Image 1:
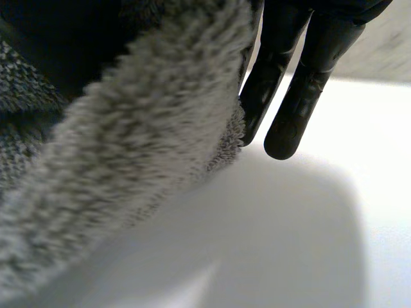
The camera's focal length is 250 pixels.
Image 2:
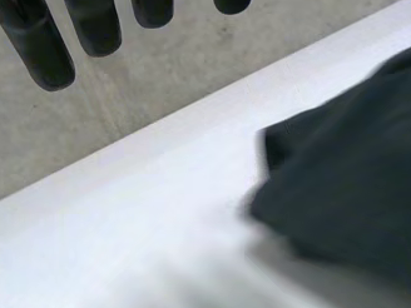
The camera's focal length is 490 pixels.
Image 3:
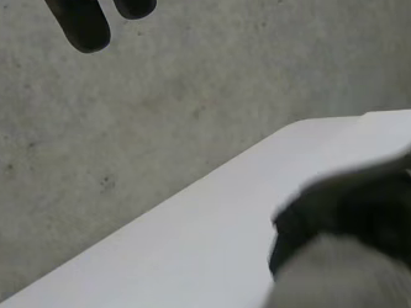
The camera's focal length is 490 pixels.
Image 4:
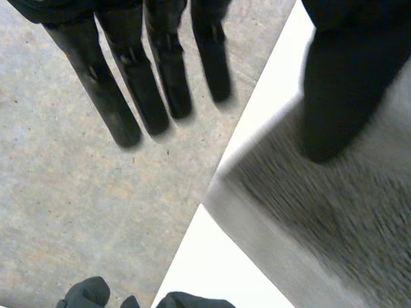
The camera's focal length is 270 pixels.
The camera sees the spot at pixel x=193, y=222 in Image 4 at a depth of 50.3 cm.
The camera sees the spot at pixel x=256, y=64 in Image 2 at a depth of 78.0 cm.
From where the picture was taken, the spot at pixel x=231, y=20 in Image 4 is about 54.1 cm away.
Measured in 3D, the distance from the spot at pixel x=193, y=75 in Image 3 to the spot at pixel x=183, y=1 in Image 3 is 12.6 cm.
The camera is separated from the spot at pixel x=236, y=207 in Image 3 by 67.5 cm.
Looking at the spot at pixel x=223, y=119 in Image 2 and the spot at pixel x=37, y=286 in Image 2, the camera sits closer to the spot at pixel x=37, y=286 in Image 2.
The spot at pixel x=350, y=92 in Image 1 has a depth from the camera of 37.0 cm.
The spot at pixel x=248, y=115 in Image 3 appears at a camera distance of 93.9 cm.
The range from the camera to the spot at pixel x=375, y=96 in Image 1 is 35.4 cm.
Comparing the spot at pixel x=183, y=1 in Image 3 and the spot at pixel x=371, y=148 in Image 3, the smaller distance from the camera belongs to the spot at pixel x=371, y=148 in Image 3.
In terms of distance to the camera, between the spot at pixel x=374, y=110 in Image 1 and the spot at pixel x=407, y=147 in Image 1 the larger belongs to the spot at pixel x=374, y=110 in Image 1.
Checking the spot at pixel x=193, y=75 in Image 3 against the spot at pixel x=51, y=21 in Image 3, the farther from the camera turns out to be the spot at pixel x=193, y=75 in Image 3.
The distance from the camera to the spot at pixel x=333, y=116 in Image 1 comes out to 26.2 cm.
